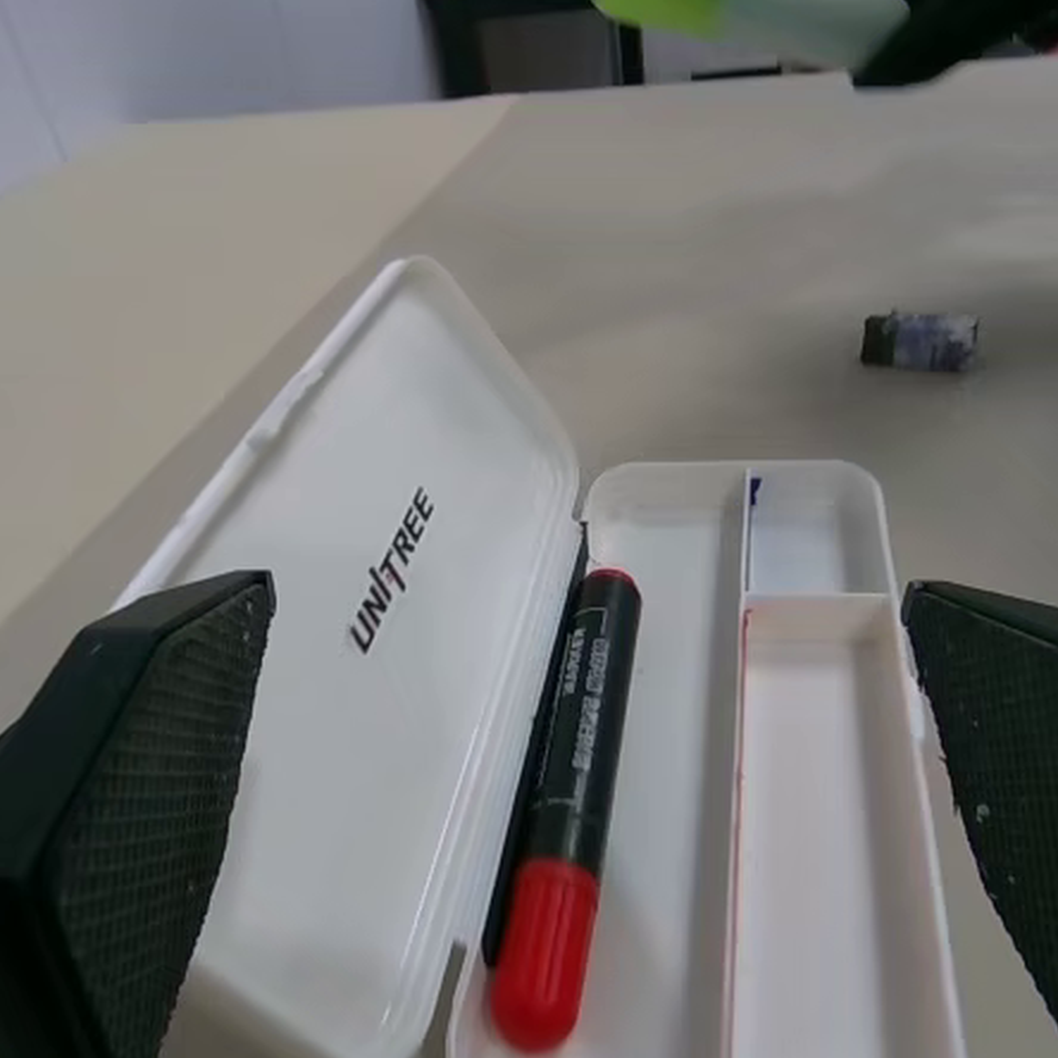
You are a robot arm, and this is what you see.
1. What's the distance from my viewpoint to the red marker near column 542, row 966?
17.8 cm.
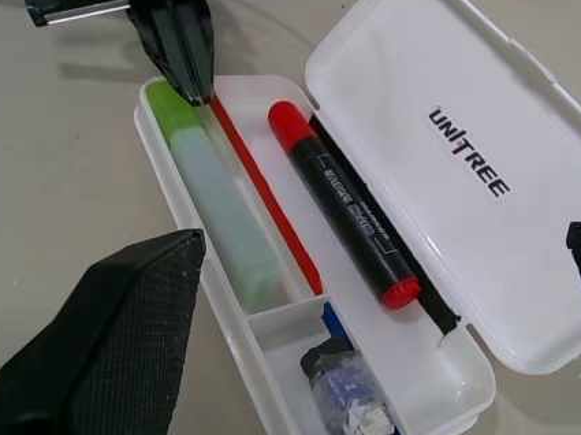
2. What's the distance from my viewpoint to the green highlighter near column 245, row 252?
20.8 cm.
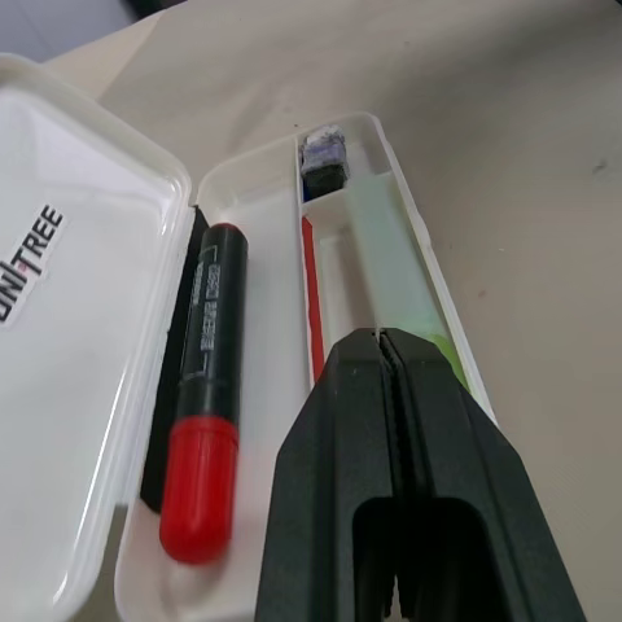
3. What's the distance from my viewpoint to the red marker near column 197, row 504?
12.5 cm.
